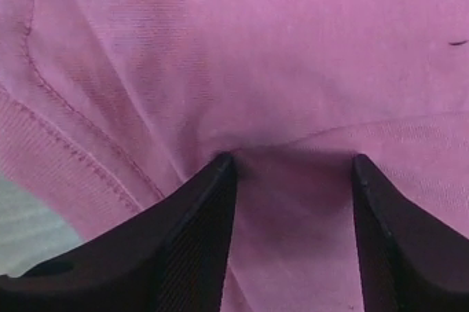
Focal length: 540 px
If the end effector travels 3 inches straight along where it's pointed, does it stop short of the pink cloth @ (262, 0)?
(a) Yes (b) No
(b) No
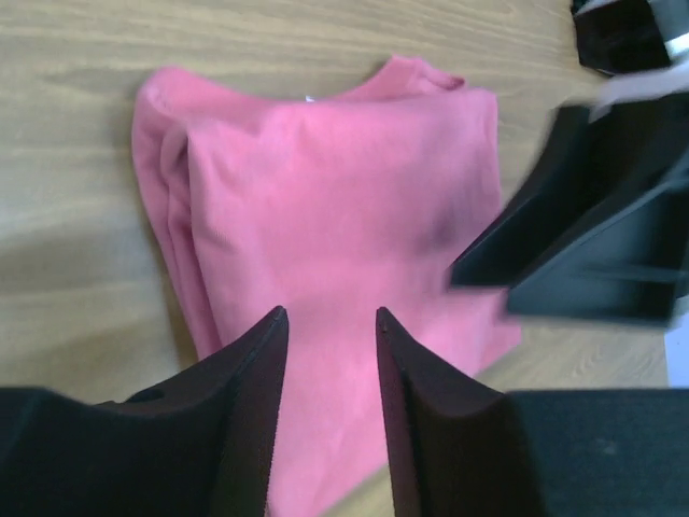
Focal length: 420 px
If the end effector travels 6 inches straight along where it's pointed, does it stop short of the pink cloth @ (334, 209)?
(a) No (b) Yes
(a) No
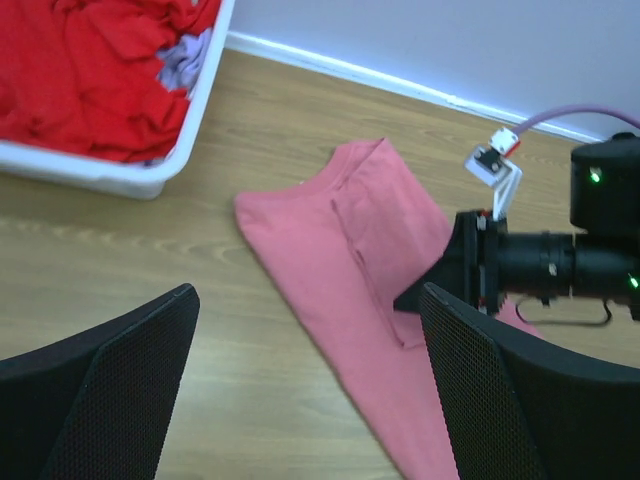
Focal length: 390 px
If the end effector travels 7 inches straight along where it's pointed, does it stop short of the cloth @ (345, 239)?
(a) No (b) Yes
(b) Yes
